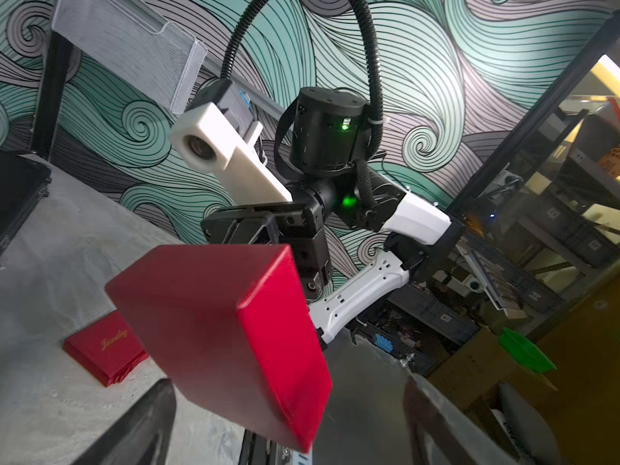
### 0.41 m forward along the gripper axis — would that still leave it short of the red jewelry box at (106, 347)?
No

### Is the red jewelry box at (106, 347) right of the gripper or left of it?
left

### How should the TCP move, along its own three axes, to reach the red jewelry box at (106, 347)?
0.270 m to the left, 0.223 m down, 0.213 m forward

